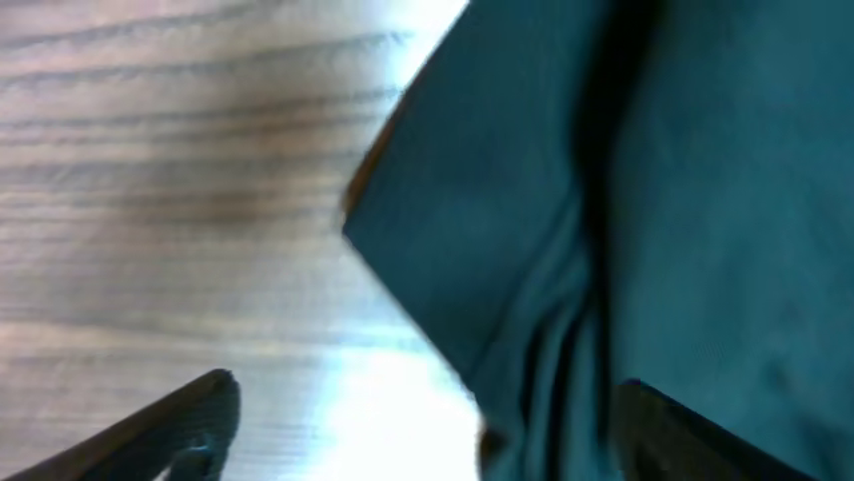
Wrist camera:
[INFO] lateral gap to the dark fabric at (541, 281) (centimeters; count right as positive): +3.6
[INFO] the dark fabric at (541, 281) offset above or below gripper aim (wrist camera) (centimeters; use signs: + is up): +0.1
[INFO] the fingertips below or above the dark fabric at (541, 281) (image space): below
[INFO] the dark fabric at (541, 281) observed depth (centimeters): 13.7
